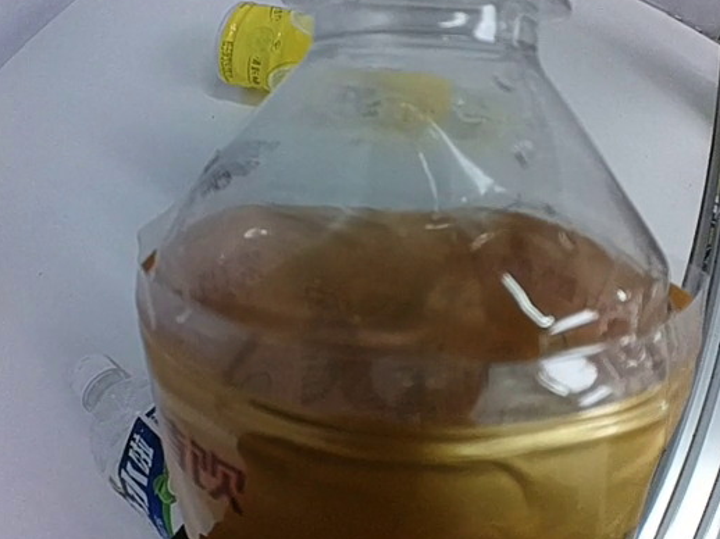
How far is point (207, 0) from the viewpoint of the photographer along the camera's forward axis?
41.9 cm

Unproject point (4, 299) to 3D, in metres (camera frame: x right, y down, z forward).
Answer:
(-0.278, 0.028, 0.299)

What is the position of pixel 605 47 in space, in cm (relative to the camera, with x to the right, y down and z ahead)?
(23.2, -20.7, 37.1)

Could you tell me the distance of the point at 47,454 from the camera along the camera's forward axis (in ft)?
0.836

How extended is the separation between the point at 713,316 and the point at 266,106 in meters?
0.361

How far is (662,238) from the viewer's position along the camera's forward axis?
294 mm

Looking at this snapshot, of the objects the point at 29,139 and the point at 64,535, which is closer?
the point at 64,535

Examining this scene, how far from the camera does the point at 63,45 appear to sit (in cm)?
41.4

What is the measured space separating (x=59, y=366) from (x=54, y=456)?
0.062 meters

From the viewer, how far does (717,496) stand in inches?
8.38

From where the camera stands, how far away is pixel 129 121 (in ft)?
1.174

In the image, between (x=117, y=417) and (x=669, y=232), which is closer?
(x=117, y=417)

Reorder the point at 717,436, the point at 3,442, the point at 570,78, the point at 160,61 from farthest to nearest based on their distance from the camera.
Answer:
the point at 160,61, the point at 570,78, the point at 3,442, the point at 717,436

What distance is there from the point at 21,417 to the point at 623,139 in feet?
1.639

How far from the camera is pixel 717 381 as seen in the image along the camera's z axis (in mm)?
243

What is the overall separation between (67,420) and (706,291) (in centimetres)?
44.6

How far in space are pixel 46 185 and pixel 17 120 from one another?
0.116 meters

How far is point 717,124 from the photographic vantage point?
337 millimetres

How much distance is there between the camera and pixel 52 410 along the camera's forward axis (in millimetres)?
266

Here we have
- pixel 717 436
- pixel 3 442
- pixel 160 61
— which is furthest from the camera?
pixel 160 61

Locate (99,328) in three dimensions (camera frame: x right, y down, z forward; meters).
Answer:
(-0.177, 0.042, 0.288)

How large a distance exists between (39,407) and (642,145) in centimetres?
49.5

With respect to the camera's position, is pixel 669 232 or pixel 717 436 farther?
pixel 669 232
